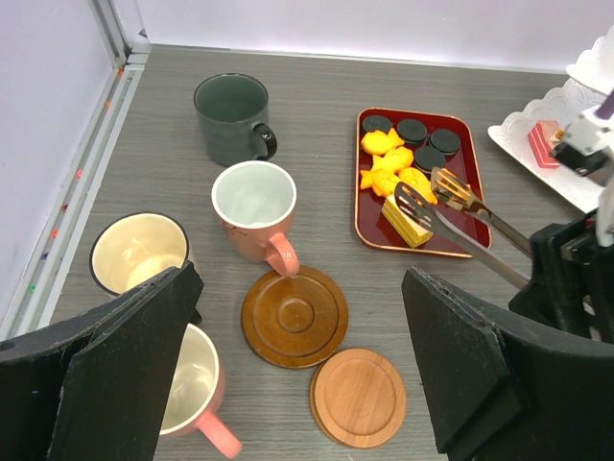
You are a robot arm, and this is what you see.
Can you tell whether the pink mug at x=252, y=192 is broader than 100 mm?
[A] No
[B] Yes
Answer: [A]
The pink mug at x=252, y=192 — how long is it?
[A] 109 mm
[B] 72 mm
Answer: [A]
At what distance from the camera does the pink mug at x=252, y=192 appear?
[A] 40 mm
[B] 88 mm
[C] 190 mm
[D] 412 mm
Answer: [D]
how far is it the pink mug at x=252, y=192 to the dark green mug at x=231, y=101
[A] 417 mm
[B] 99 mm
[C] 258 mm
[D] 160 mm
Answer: [D]
